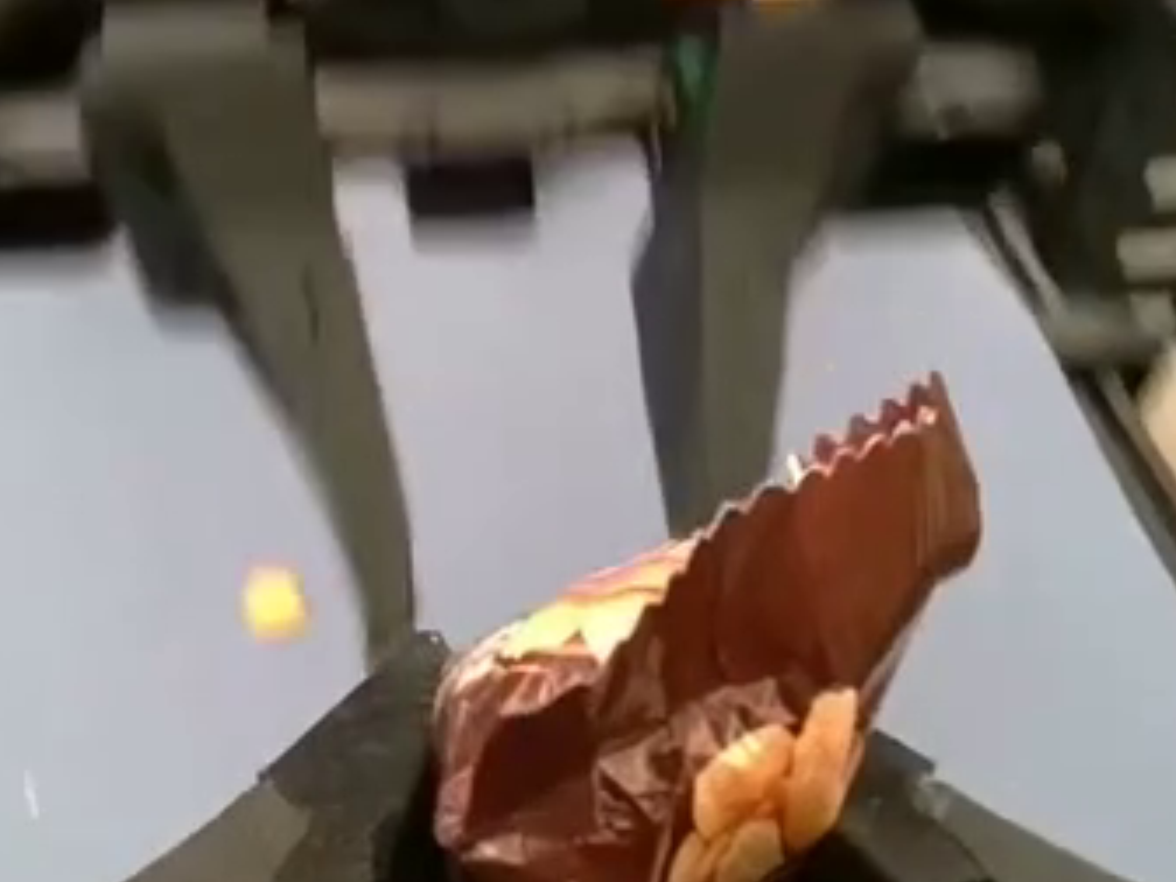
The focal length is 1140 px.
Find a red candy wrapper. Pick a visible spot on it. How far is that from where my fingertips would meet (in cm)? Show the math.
Where the fingertips would meet: at (558, 706), depth ≈ 11.0 cm
Red candy wrapper: at (659, 708), depth ≈ 7.2 cm
Ahead = object depth - fingertip depth = 7.2 - 11.0 = -3.8 cm
Right of the fingertips ≈ 0.3 cm
Down from the fingertips ≈ -0.6 cm
Straight-line distance = sqrt(ahead^2 + right^2 + down^2) = sqrt((-3.8)^2 + 0.3^2 + (-0.6)^2) = 3.9 cm
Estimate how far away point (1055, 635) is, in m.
0.320
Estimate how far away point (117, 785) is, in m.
0.313
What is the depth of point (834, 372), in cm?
40.1
